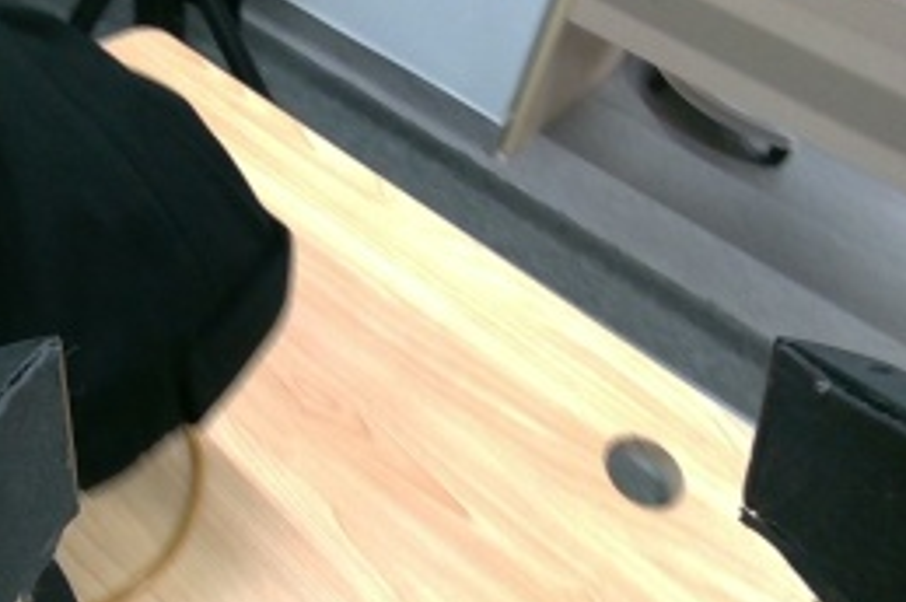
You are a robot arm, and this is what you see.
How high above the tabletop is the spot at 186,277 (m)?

0.20 m.

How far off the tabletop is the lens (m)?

0.38 m.

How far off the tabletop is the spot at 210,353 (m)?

0.18 m.

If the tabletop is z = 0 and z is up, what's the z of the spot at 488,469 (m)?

0.00 m.

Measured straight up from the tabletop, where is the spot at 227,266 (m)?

0.19 m.

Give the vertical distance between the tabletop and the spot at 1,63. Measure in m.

0.25 m.

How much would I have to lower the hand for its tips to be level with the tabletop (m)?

0.29 m.

